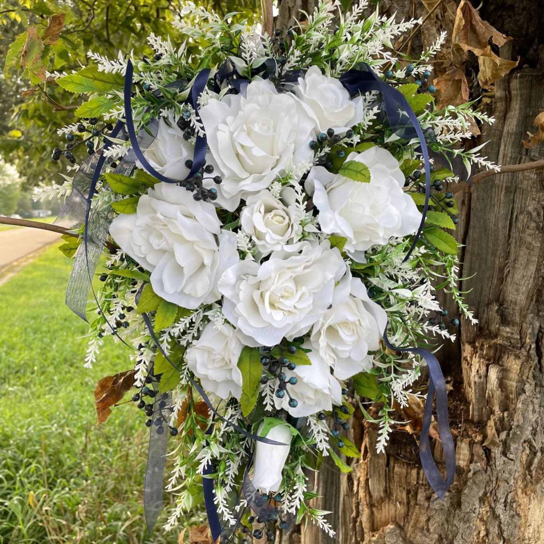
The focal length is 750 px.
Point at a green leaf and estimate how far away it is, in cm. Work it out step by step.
Location: (249, 378)
Edges: (247, 415), (251, 347)
Size in pixels = √((251 − 247)² + (415 − 347)²) = 68 px
Real size ≈ 6.3 cm
Depth = focal length × real size ÷ size in pixels = 750 × 6.3 ÷ 68 = 69.5 cm
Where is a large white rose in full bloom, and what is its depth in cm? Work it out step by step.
Location: (254, 139)
Edges: (218, 202), (285, 93)
Size in pixels = √((285 − 218)² + (202 − 93)²) = 128 px
Real size ≈ 11.6 cm
Depth = focal length × real size ÷ size in pixels = 750 × 11.6 ÷ 128 = 68.0 cm
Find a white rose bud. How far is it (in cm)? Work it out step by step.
Location: (271, 458)
Edges: (262, 492), (279, 423)
Size in pixels = √((279 − 262)² + (492 − 423)²) = 71 px
Real size ≈ 7.1 cm
Depth = focal length × real size ÷ size in pixels = 750 × 7.1 ÷ 71 = 75.0 cm
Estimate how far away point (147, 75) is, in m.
0.695
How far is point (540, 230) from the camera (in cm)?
89.2
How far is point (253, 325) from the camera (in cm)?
67.0
